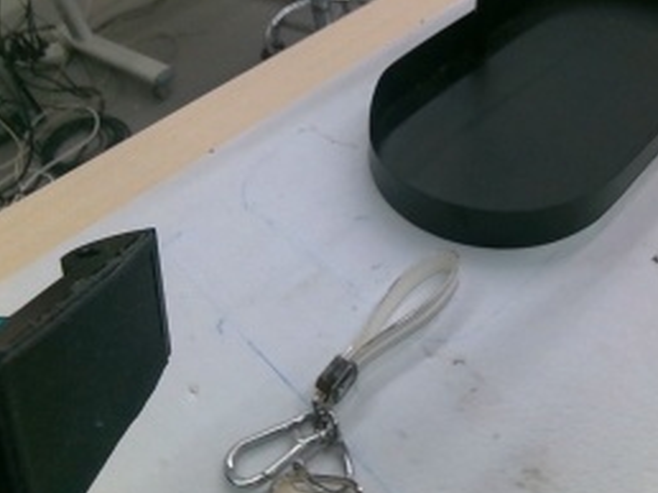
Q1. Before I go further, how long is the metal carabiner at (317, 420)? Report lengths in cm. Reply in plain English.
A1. Measured end to end, the metal carabiner at (317, 420) is approximately 4.9 cm.

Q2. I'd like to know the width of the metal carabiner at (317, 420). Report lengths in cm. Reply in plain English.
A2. For the metal carabiner at (317, 420), the width is 1.7 cm.

